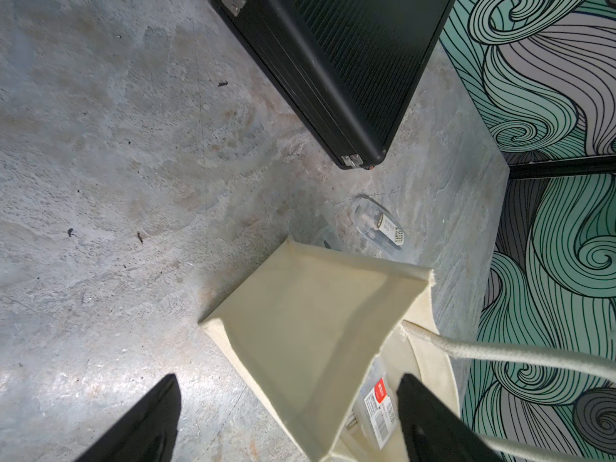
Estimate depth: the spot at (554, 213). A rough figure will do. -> 75cm
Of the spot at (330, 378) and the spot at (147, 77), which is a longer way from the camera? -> The spot at (147, 77)
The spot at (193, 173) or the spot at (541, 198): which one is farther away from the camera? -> The spot at (541, 198)
